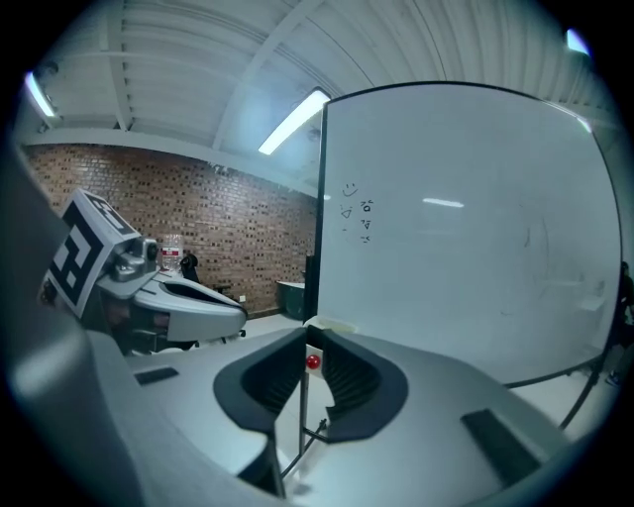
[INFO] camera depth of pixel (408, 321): 1 foot.
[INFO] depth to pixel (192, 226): 6 feet.
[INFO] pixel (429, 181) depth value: 1 foot.
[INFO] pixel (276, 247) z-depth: 9 feet.
